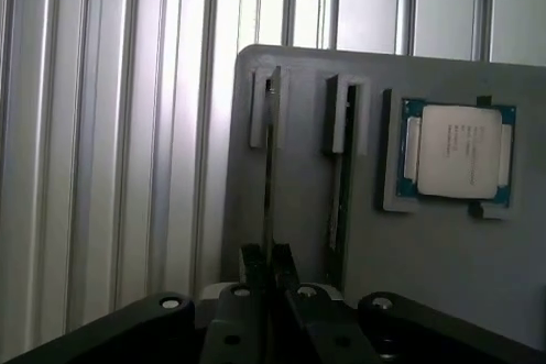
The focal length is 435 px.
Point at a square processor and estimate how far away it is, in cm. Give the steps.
Position in the image: (455, 150)
Opposite edges: (400, 147), (510, 155)
Size in pixels = √((510 − 400)² + (155 − 147)²) = 110 px
Actual size ≈ 5.2 cm
Distance = focal length × actual size ÷ size in pixels = 435 × 5.2 ÷ 110 = 20.6 cm
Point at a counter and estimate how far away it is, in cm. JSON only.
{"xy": [44, 147], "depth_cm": 21.9}
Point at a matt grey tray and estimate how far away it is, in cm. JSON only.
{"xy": [430, 290], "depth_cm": 21.1}
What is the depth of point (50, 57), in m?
0.221
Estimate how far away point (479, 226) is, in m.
0.211
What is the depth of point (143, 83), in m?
0.219
